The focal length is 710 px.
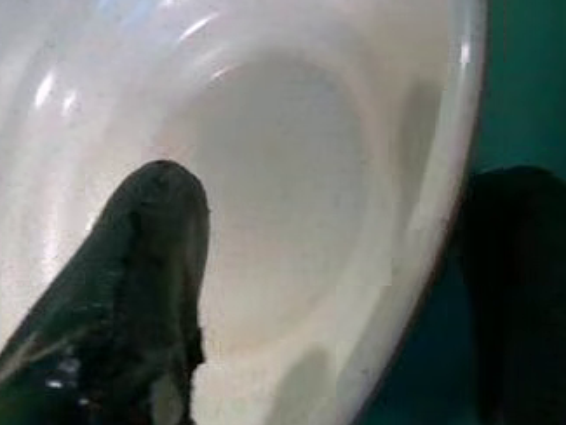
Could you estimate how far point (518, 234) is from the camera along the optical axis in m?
0.075

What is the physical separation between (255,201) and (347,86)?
0.034 meters

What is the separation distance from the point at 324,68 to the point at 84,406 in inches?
4.04

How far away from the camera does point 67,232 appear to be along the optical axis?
7.45 inches

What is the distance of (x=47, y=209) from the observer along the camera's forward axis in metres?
0.191

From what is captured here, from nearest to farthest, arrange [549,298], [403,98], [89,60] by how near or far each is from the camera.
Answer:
[549,298]
[403,98]
[89,60]

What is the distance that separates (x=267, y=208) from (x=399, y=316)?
0.081m

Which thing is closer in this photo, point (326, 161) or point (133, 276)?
point (133, 276)

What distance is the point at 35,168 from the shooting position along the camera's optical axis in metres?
0.192

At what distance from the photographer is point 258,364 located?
14.2 cm

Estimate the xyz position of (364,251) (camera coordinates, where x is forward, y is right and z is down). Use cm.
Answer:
(13.4, 1.5, 0.7)

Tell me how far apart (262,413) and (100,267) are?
2.70 inches

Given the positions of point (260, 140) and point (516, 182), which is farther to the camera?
point (260, 140)

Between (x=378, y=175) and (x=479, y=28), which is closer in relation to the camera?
(x=479, y=28)

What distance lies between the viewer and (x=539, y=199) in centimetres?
7.7

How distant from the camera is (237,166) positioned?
0.537 feet

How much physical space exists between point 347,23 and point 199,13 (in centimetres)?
4.6

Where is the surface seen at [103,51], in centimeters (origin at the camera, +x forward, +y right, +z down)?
(18.4, -4.7, -4.3)

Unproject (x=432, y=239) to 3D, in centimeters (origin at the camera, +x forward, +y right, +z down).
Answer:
(7.7, 1.6, 0.3)

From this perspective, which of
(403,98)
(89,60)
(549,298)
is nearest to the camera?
(549,298)

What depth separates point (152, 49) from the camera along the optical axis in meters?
0.180

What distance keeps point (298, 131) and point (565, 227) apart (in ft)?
0.280

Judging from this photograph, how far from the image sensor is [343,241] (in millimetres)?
139
